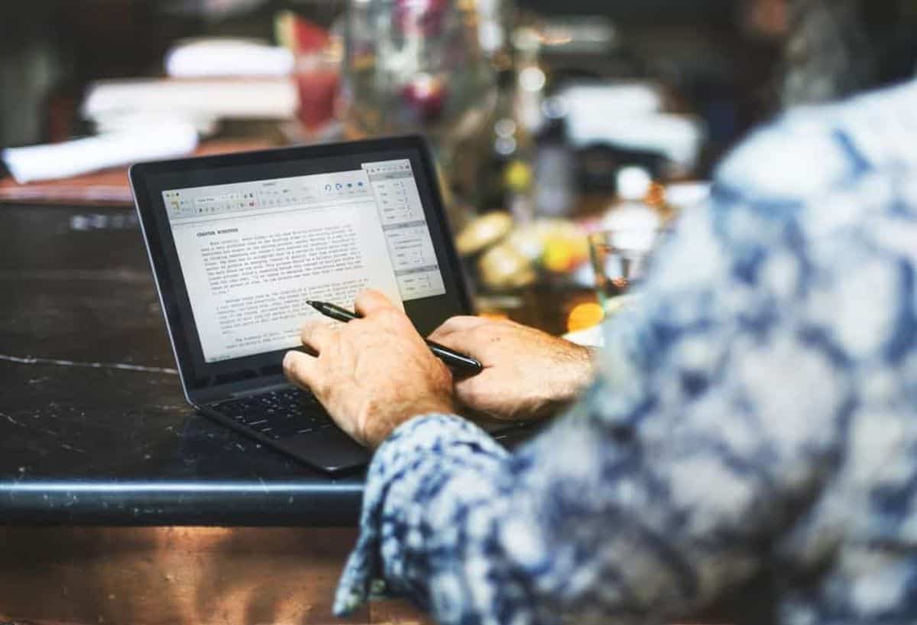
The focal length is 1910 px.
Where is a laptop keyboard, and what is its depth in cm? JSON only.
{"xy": [277, 413], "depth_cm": 147.4}
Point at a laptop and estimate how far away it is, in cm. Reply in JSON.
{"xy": [284, 263], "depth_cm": 155.5}
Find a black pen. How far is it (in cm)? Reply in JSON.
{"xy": [434, 346], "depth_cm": 146.3}
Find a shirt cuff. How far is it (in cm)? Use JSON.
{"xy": [393, 471], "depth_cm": 124.0}
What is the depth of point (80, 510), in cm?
135.1
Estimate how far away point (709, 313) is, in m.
1.076
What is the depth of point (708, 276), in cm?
108.0
